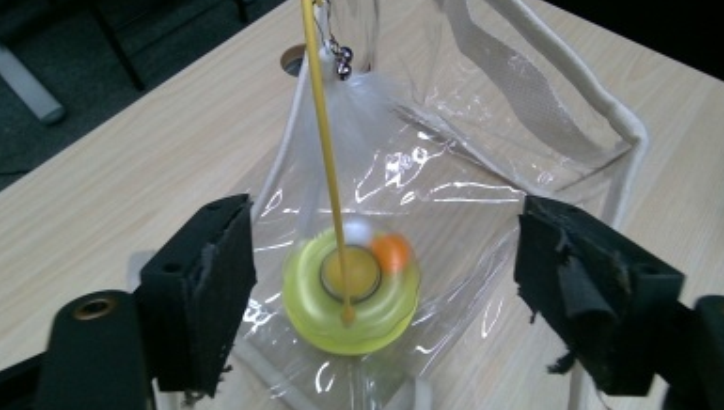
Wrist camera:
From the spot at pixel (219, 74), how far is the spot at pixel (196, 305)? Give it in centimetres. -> 38.9
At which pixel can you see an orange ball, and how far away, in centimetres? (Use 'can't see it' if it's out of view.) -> (388, 252), 25.4 cm
